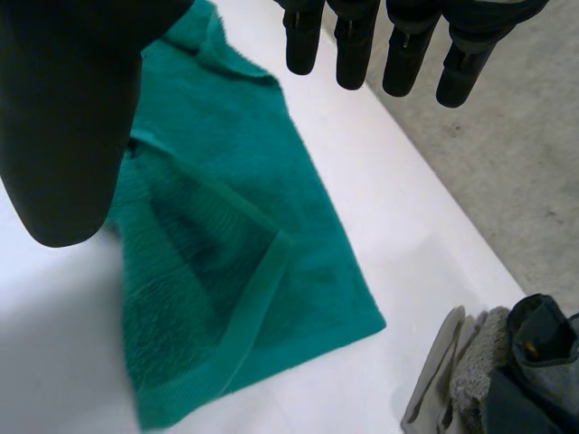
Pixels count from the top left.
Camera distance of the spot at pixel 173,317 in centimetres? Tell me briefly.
Maybe 21.4 cm.

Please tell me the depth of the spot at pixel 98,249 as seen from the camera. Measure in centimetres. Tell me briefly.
Estimated at 21.0 cm.

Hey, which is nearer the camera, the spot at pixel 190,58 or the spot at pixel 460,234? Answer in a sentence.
The closer one is the spot at pixel 190,58.

